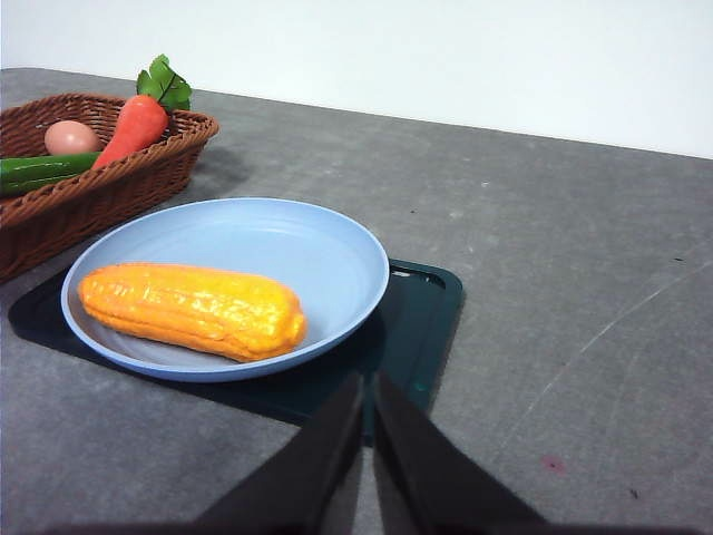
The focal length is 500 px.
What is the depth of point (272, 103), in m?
0.77
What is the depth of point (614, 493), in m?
0.23
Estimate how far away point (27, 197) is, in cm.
32.7
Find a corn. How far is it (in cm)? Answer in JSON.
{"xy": [241, 317], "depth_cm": 26.2}
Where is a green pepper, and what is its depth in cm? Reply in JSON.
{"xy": [23, 175], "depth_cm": 42.4}
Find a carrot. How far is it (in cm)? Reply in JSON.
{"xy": [164, 91], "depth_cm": 47.9}
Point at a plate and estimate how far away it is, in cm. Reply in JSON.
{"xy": [305, 245], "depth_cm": 38.9}
